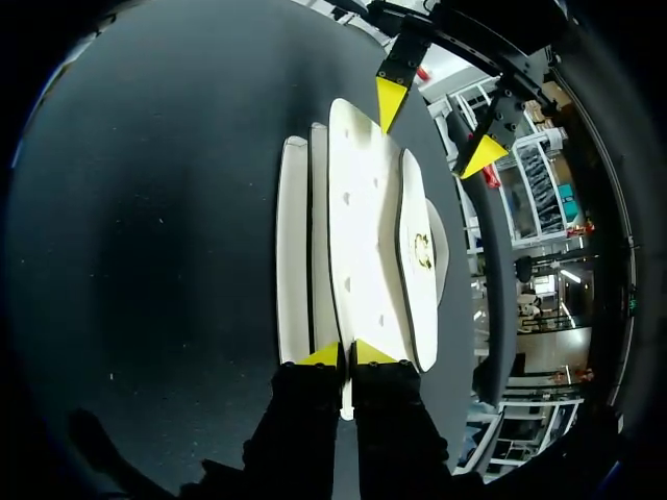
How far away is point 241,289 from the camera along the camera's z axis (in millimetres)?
126

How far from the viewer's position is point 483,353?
1221 millimetres

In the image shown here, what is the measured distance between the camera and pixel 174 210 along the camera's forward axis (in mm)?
102

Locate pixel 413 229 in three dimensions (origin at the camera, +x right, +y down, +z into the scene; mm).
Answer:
(48, -20, 152)

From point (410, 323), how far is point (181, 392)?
0.15 meters

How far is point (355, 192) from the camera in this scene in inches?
4.72

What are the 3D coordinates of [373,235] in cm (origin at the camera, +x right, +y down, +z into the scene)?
(1.6, -1.3, 12.6)

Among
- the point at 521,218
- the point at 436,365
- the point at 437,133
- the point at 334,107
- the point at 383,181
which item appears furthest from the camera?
the point at 521,218

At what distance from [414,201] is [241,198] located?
5.00 inches

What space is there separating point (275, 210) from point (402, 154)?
0.11 metres

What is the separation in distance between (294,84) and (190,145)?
13.7 cm

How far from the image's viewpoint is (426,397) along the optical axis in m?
0.25

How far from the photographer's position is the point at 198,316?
10.5 cm

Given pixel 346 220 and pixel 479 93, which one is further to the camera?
pixel 479 93

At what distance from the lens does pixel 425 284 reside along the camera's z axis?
157mm

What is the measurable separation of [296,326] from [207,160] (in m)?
0.13

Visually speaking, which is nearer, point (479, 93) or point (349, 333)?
point (349, 333)

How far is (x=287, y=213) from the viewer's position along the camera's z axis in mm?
150

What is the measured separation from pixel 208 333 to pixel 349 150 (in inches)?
5.43

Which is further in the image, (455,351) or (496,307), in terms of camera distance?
(496,307)

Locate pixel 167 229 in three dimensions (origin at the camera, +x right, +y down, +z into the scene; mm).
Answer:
(-105, -17, 98)

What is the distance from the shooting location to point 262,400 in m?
0.12

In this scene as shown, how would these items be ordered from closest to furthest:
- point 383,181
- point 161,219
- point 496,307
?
1. point 161,219
2. point 383,181
3. point 496,307
